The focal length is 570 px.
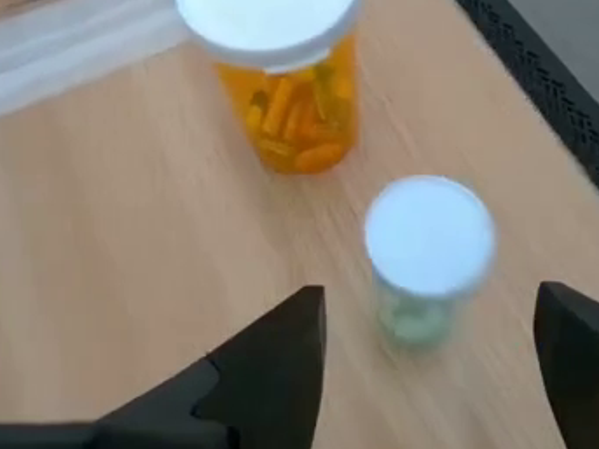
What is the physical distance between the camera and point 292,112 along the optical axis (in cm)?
15.5

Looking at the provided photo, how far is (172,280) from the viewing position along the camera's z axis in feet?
0.59

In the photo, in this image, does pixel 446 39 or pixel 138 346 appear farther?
pixel 446 39

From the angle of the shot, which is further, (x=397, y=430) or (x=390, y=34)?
(x=390, y=34)

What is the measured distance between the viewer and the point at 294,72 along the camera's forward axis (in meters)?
0.14

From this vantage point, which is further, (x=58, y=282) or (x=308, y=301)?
(x=58, y=282)

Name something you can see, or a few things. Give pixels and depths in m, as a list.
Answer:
- teal-green bottle (423,266): 0.107 m

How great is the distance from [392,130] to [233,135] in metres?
0.05

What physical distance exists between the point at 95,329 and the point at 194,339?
0.03 metres

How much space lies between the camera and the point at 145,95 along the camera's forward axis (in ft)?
0.68

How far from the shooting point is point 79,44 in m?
0.22

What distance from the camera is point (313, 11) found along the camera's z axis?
0.422 feet

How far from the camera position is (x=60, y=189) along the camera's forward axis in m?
0.20

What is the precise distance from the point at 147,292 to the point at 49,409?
0.133ft

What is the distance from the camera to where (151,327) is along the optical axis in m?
0.18

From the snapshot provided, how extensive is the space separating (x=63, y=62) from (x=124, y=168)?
0.05 metres

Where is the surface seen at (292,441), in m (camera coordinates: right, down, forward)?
(-0.001, 0.031, 0.084)

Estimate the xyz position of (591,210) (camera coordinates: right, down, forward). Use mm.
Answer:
(91, -4, 166)
